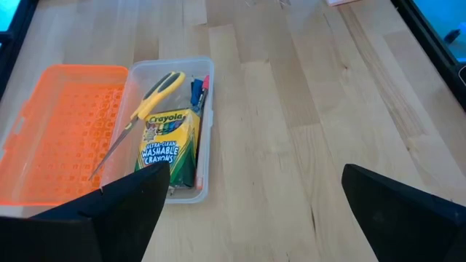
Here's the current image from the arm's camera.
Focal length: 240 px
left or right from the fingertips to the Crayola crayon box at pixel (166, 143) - Left
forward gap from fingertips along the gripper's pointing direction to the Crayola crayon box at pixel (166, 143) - 6.9 in
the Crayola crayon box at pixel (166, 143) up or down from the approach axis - Down
